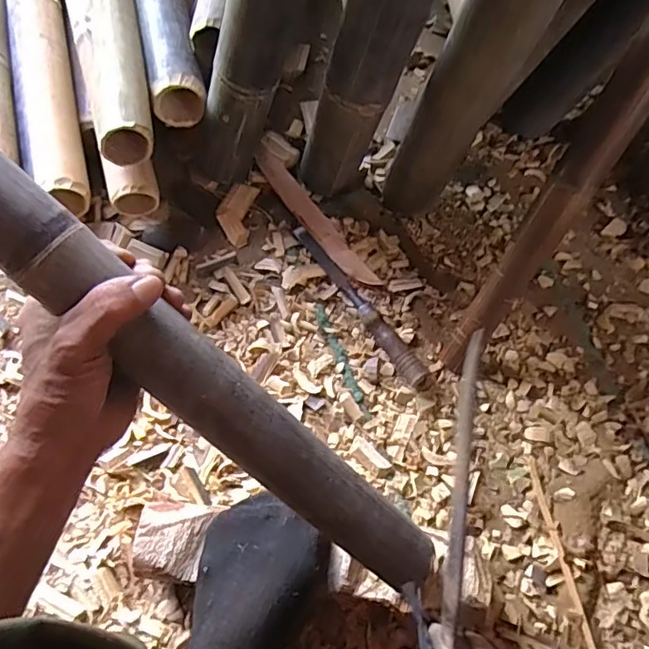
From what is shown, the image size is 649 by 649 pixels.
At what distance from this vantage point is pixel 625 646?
49.7 centimetres

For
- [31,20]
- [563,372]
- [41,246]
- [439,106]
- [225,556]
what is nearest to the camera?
[41,246]

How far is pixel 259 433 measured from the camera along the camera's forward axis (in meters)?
0.38

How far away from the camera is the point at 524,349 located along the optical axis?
1.978ft

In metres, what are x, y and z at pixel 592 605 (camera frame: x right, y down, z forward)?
(0.258, 0.271, 0.508)

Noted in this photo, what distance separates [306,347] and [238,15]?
0.35 meters

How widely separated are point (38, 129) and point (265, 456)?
0.51 meters

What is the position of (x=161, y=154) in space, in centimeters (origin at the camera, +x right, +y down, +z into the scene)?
(-22.6, -23.5, 73.0)

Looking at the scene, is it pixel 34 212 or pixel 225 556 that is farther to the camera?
pixel 225 556

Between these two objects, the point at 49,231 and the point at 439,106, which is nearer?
the point at 49,231

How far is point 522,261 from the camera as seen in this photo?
531 millimetres

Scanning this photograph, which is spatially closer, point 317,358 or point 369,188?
point 317,358

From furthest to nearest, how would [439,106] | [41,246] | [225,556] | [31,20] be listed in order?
[31,20] > [439,106] > [225,556] > [41,246]

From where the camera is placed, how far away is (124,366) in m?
0.34

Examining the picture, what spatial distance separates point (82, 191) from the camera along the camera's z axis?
0.60 metres

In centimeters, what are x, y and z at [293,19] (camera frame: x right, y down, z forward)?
(-2.9, -28.8, 49.8)

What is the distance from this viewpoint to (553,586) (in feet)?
1.69

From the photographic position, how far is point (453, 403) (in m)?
0.59

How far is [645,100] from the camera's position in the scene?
44.5 centimetres

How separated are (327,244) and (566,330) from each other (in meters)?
0.30

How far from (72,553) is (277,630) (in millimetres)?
246

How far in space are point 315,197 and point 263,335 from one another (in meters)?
0.20

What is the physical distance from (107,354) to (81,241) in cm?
7.2
